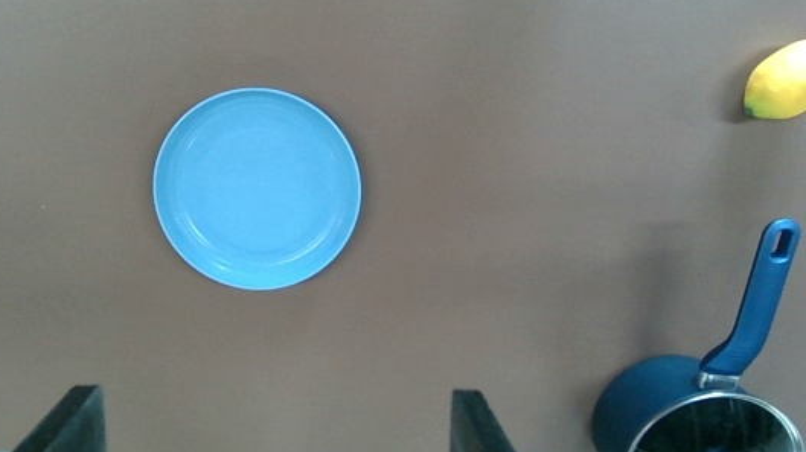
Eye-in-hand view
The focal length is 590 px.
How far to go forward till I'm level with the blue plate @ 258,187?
42.4 cm
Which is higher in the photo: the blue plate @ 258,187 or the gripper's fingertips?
the blue plate @ 258,187
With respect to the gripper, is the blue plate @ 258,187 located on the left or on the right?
left
